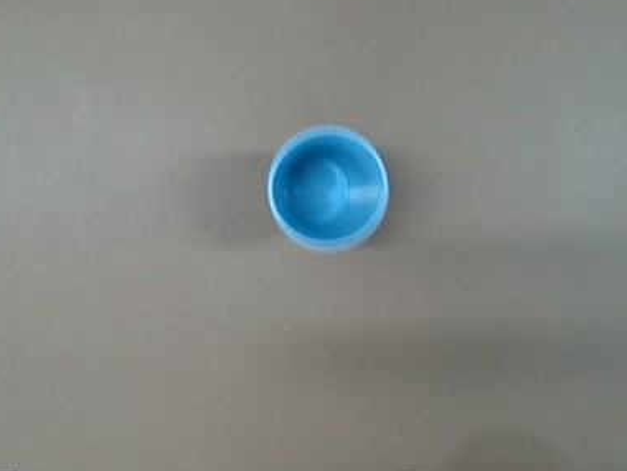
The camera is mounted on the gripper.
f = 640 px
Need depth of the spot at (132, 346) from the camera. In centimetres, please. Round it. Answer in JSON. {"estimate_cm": 54}
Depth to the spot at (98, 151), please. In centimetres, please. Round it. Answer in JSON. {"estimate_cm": 53}
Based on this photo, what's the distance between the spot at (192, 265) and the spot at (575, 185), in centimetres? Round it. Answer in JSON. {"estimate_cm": 33}
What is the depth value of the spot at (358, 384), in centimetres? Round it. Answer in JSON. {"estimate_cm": 56}
